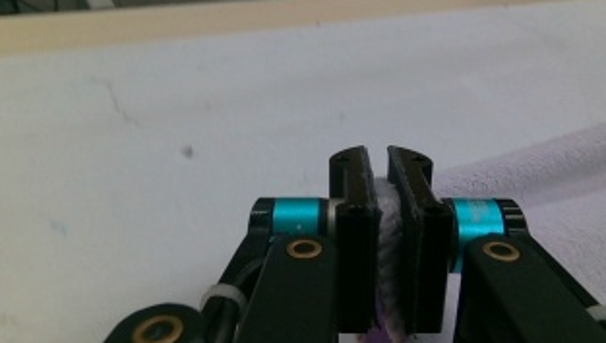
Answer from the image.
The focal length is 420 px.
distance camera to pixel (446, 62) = 11.2 in.
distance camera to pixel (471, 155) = 8.7 in.
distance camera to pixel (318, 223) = 3.2 in.
